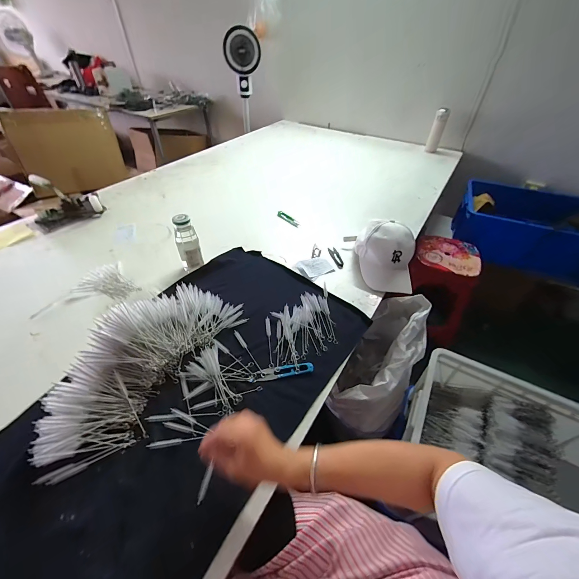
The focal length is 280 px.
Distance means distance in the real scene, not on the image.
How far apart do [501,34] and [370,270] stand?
1281 mm

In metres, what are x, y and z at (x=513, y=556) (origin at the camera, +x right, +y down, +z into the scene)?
(0.169, 0.202, 0.208)

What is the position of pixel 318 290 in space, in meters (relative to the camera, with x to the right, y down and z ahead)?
(0.077, 0.003, 0.725)

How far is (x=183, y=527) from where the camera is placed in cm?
39.1

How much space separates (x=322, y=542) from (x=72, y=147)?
205.2 cm

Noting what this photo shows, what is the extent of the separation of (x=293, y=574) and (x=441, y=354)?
2.068ft

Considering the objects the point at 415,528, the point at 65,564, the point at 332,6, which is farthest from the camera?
the point at 332,6

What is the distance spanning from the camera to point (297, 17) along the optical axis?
4.689 feet

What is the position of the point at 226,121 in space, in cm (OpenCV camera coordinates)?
(-47.3, -126.1, 206.8)

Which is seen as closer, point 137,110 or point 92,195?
point 92,195

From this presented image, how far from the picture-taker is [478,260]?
3.579 ft

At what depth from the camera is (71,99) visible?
2046 millimetres

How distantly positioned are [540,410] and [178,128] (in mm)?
2273

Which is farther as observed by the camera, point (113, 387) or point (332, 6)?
point (332, 6)

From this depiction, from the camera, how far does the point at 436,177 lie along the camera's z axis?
114.8cm

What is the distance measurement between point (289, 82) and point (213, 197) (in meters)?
1.138

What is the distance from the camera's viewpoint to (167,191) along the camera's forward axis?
108.0 centimetres

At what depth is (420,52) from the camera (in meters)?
1.195

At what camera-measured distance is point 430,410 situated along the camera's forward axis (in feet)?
2.637

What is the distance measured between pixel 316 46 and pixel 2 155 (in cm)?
195.2

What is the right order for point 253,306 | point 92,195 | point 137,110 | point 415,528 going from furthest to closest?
point 137,110
point 92,195
point 253,306
point 415,528

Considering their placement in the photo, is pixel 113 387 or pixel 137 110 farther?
pixel 137 110

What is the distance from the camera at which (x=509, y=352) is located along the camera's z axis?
4.016ft
